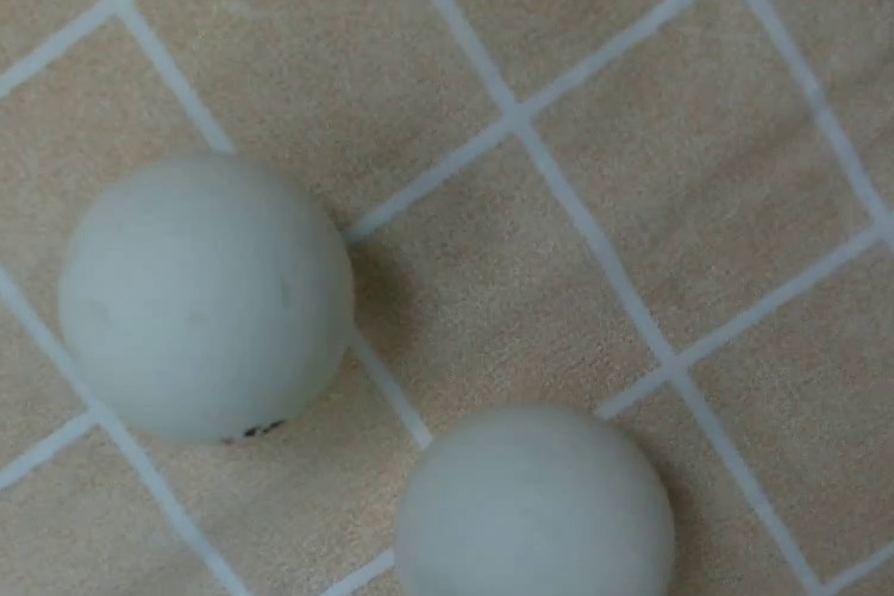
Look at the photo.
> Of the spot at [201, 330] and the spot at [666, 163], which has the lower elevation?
The spot at [666, 163].
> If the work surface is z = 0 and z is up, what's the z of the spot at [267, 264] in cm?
3.6 centimeters.
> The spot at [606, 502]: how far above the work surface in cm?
3.2 centimeters.
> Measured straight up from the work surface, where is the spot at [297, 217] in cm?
2.9 centimeters.
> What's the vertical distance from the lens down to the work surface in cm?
16.9 centimeters.
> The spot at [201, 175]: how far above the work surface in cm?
2.9 centimeters.
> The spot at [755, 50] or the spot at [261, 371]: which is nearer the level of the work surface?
The spot at [755, 50].
